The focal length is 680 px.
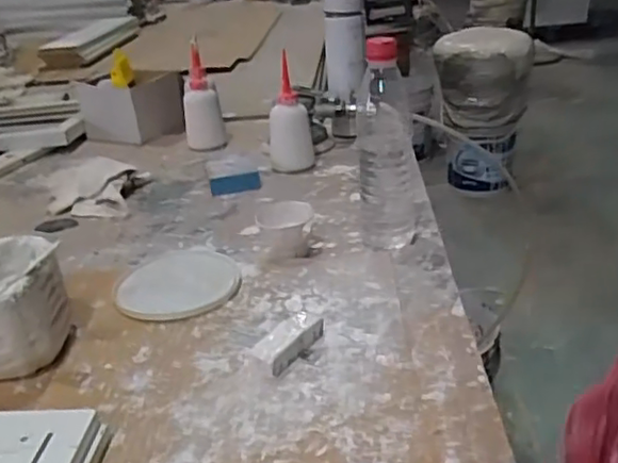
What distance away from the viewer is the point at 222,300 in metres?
0.652

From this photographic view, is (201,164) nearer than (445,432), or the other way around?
(445,432)

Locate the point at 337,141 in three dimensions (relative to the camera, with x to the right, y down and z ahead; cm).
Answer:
(4.5, -14.4, 108.0)

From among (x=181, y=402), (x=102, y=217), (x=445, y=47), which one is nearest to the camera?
(x=181, y=402)

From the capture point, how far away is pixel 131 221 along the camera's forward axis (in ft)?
2.840

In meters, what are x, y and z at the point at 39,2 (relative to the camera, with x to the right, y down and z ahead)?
(-0.993, -0.846, 2.503)

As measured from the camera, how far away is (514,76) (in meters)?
2.504

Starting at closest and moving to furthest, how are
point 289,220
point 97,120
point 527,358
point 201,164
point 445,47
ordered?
point 289,220, point 201,164, point 97,120, point 527,358, point 445,47

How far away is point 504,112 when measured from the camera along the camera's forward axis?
257.6 centimetres

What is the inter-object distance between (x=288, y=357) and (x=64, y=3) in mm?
2283

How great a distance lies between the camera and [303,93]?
3.377 feet

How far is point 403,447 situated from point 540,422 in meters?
1.232

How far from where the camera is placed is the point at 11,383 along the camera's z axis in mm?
557

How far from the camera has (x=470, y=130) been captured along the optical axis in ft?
8.650

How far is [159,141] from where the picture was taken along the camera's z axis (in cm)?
117.9

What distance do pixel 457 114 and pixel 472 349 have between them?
87.34 inches

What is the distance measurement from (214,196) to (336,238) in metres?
0.228

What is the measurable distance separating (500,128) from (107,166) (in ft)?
6.434

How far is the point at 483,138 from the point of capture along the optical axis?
2636mm

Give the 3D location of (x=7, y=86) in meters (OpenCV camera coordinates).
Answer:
(-0.719, -0.346, 1.619)

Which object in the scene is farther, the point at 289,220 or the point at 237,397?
the point at 289,220

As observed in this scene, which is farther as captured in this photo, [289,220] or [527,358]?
[527,358]

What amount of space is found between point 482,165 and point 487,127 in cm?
15.5
